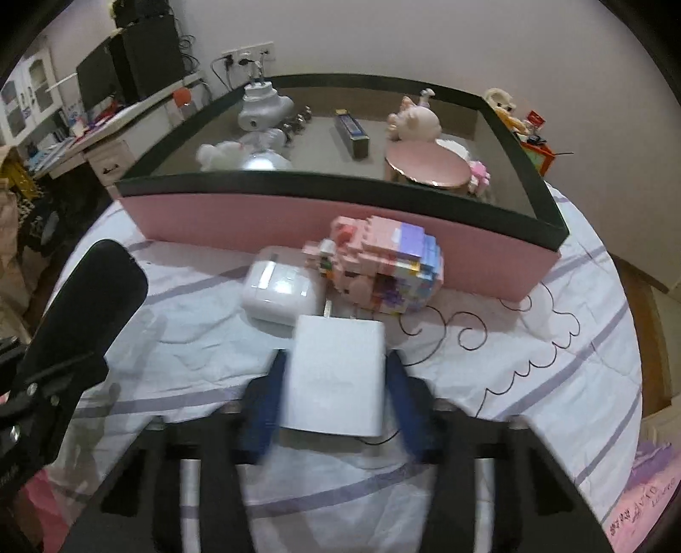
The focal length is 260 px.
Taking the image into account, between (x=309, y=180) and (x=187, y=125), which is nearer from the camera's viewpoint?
(x=309, y=180)

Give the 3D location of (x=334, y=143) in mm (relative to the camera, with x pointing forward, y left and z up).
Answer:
(223, 1, 143)

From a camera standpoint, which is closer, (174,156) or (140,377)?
(140,377)

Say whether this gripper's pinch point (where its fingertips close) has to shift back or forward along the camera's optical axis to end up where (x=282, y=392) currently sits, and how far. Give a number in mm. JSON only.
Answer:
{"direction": "back", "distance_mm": 35}

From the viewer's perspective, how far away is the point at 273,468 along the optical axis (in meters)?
0.094

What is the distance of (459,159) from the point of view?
118mm

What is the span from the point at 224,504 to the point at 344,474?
0.217 ft

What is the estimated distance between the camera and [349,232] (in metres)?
0.103

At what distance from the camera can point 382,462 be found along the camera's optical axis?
95 mm

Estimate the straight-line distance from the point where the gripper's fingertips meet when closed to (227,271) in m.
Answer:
0.085

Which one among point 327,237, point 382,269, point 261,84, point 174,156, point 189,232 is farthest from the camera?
point 261,84

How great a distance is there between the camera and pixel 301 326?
0.112 m

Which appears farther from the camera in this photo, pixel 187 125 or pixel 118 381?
pixel 187 125

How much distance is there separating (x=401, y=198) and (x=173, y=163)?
0.200 meters

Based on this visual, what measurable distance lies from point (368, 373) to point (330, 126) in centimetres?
26.1

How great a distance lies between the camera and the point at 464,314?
0.131m

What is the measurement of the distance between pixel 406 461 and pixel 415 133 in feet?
0.756

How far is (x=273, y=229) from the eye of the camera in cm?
13.3

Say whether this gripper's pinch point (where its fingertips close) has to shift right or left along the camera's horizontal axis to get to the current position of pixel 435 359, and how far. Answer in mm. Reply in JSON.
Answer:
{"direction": "right", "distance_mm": 47}

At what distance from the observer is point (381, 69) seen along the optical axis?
2.361ft

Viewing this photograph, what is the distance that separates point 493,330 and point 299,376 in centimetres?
10.4

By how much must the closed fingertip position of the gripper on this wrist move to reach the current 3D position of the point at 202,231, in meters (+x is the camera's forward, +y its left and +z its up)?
(0.020, 0.086, 0.075)

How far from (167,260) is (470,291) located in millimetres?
198

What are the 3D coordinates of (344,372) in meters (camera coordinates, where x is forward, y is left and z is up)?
(0.101, -0.004, -0.032)

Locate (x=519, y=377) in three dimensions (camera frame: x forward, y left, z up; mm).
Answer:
(108, -97, -45)

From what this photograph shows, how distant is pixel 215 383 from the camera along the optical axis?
0.115 meters

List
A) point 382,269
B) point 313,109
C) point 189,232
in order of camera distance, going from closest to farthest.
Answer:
point 382,269
point 189,232
point 313,109
